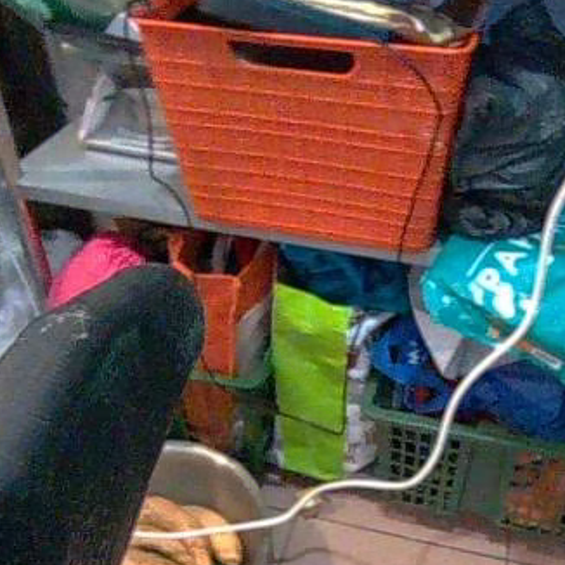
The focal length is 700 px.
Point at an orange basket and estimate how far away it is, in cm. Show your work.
Position in the image: (309, 137)
Endpoints: (158, 90), (450, 150)
Span in pixels = √((450 − 158)² + (150 − 90)²) = 298 px
Actual span ≈ 26.5 cm
Depth = focal length × actual span / span in pixels = 700 × 26.5 / 298 = 62.2 cm
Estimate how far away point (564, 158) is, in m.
0.61
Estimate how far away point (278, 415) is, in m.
0.90
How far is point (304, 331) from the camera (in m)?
0.80
